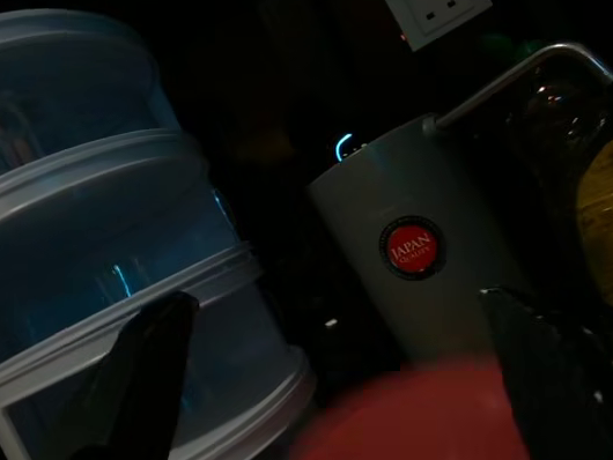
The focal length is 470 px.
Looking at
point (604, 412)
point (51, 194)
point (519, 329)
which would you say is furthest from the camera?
point (51, 194)

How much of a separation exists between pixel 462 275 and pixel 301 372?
0.140 meters

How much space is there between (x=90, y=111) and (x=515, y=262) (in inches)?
13.82

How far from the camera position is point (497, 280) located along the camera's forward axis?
0.351 metres

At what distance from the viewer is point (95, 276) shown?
0.448 meters

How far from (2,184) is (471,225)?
0.316 meters

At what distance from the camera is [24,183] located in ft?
0.918

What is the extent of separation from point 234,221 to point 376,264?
15.4 centimetres

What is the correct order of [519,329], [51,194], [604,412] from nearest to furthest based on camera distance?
1. [604,412]
2. [519,329]
3. [51,194]

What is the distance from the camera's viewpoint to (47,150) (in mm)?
330

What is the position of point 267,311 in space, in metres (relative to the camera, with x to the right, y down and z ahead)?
(-0.037, 0.077, 0.440)

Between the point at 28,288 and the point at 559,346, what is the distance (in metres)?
0.446

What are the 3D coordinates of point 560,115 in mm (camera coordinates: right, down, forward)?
(207, -94, 388)

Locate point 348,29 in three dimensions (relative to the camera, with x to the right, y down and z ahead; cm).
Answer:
(4.2, -20.2, 47.6)

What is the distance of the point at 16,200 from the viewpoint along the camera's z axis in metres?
0.277

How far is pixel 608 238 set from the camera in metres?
0.397

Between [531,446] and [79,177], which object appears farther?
[79,177]

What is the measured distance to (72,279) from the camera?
0.440m

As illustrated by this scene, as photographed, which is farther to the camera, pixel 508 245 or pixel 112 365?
pixel 508 245

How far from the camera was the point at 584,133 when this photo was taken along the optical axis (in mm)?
386

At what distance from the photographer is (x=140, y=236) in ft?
1.497

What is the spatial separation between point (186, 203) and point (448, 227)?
0.244 meters

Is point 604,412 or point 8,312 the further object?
point 8,312
